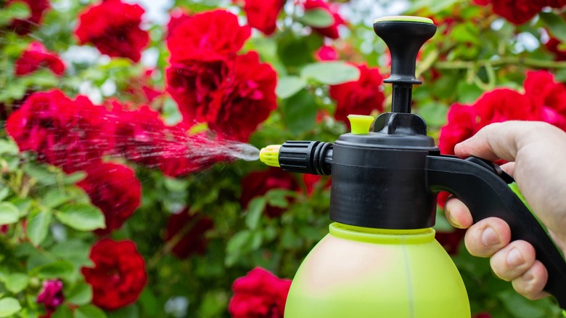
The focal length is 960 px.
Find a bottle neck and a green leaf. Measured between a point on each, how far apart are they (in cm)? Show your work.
Bottle neck: at (382, 234), depth ≈ 58.5 cm
Green leaf: at (331, 72), depth ≈ 87.1 cm
Gap in the image plane ≈ 12.6 cm
Depth gap = 87.1 − 58.5 = 28.6 cm
Distance = √(gap in the image plane² + depth gap²) = √(12.6² + 28.6²) = 31.3 cm
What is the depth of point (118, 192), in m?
0.821
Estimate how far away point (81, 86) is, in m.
0.943
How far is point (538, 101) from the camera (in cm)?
78.5
